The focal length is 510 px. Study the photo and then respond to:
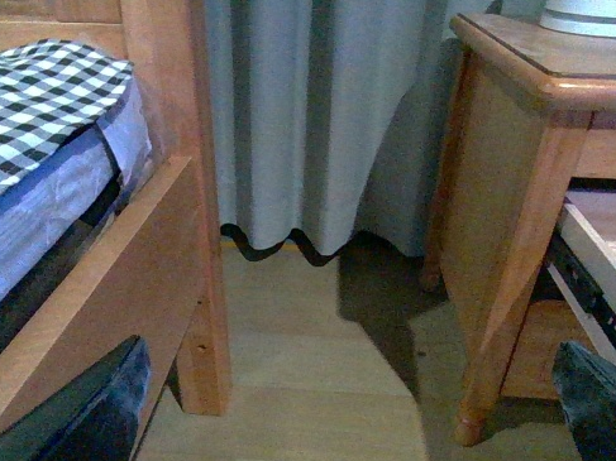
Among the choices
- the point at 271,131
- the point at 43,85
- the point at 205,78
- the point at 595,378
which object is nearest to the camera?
the point at 595,378

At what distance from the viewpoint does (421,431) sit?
678mm

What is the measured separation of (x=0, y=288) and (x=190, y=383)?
435 mm

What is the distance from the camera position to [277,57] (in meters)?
0.826

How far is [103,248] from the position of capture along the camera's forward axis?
33.7cm

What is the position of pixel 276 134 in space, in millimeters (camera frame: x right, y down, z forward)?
(-56, -170, 906)

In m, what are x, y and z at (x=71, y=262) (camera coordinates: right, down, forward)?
(-0.154, 0.021, 0.325)

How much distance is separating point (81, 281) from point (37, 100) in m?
0.132

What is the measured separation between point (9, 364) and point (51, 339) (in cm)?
2.2

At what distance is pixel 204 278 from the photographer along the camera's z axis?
0.548 m

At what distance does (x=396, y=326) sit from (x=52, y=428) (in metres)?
0.835

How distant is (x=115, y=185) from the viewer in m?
0.394

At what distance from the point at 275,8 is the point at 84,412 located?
79.5 cm

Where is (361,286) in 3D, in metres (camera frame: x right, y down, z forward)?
(0.102, 0.108, 0.974)

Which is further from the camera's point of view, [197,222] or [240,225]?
[240,225]

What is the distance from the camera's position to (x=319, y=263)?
1.042m

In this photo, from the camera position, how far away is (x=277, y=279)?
3.231 feet

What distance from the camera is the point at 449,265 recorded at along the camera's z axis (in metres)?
0.723

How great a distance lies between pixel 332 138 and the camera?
34.92 inches

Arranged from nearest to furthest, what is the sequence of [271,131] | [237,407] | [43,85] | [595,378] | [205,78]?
[595,378] < [43,85] < [205,78] < [237,407] < [271,131]

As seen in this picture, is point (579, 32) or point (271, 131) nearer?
point (579, 32)

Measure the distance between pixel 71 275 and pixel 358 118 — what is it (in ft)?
2.187

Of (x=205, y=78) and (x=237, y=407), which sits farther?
(x=237, y=407)
